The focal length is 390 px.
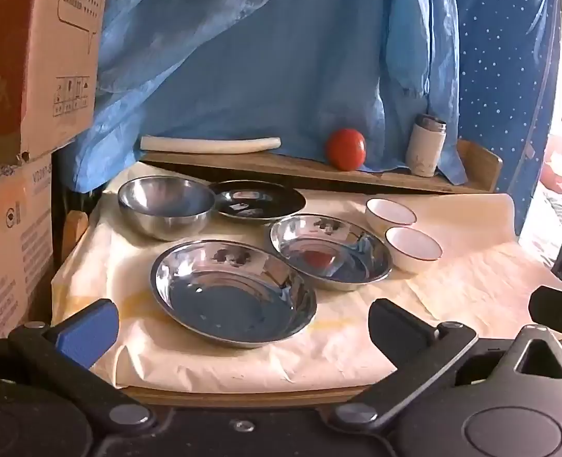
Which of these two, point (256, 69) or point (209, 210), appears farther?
point (256, 69)

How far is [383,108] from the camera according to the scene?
0.710 m

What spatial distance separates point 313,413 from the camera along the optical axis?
63 millimetres

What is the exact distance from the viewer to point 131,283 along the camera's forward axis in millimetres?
407

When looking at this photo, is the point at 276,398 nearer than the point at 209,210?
Yes

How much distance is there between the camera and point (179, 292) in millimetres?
415

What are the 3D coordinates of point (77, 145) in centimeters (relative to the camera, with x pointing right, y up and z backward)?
(-23.0, 9.3, -39.4)

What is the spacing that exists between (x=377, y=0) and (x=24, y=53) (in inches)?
22.48

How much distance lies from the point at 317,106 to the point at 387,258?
31.0 centimetres

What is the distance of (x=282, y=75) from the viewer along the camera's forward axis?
639 millimetres

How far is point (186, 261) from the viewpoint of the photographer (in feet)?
1.500

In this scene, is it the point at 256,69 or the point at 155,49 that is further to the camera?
the point at 256,69

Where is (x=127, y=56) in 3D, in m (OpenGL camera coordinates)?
(-0.167, 0.190, -0.379)

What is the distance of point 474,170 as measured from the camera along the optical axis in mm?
811

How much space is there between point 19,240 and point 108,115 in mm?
182

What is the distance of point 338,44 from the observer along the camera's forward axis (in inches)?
24.45

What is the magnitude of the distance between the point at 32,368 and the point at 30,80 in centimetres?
20.0

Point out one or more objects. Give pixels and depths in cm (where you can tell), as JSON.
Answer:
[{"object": "paper-covered table", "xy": [472, 282], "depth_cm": 59.3}, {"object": "black plate", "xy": [259, 199], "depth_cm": 66.0}, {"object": "deep steel bowl", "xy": [165, 211]}]
